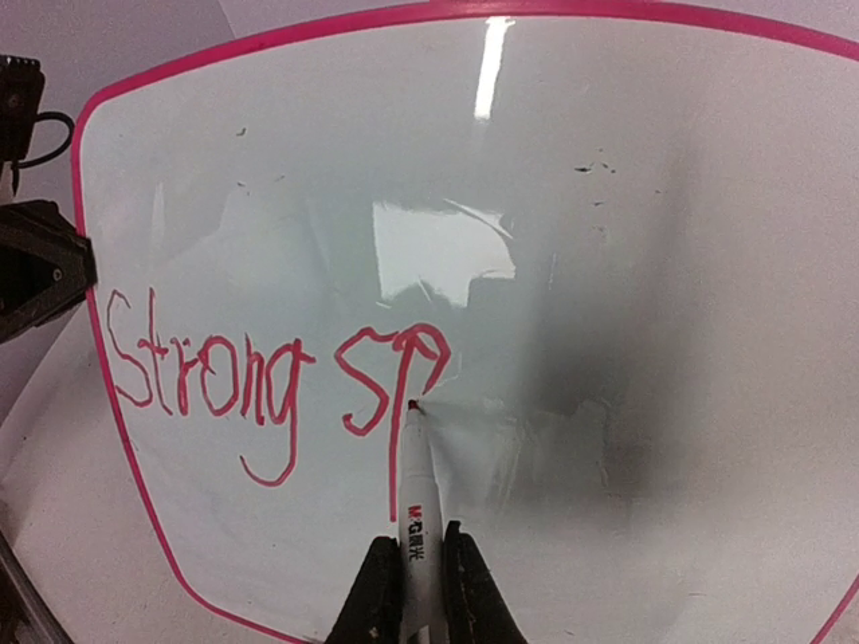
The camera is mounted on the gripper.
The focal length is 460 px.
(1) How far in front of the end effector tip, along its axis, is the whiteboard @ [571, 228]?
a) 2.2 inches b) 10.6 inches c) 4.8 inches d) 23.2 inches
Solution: a
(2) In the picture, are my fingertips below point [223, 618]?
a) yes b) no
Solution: b
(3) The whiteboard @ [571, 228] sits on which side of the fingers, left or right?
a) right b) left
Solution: a
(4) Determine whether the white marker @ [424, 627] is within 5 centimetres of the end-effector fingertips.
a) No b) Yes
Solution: b
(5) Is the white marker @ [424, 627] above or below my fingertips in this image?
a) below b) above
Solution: a
